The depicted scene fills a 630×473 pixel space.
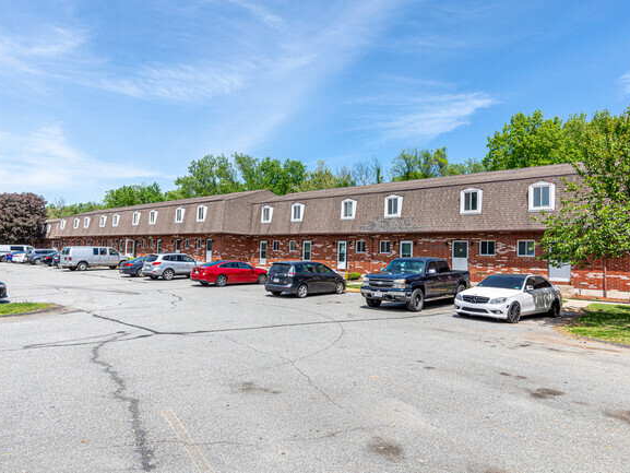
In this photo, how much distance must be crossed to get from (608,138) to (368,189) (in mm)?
19097

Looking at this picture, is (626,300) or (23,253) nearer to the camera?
(626,300)

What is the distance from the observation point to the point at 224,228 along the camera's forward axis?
34.5 metres

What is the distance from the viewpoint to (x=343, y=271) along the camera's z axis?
3016cm

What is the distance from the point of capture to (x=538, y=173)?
2339cm

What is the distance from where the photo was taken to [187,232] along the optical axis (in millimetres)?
37768

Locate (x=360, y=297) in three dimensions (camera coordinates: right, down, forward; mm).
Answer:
(2060, 2743, 18696)

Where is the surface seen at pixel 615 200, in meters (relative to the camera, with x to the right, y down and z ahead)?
(8.86, -1.06, 12.32)

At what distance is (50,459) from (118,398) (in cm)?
162

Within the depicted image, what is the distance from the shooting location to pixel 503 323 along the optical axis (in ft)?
41.3

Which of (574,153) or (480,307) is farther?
(574,153)

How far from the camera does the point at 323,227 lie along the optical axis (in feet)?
101

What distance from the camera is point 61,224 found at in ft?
195

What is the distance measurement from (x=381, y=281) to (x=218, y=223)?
22679 millimetres

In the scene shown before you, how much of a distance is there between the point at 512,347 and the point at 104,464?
8.09m

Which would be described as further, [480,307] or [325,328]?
[480,307]

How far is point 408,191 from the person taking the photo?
88.9ft

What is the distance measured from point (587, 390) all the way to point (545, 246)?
27.2ft

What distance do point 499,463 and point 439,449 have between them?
0.54m

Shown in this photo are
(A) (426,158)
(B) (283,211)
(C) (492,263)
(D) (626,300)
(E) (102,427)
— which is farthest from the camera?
(A) (426,158)

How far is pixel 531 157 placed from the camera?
143 ft

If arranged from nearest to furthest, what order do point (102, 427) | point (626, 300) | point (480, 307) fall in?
point (102, 427)
point (480, 307)
point (626, 300)

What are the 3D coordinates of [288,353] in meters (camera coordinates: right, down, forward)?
(-0.50, 2.24, 7.97)
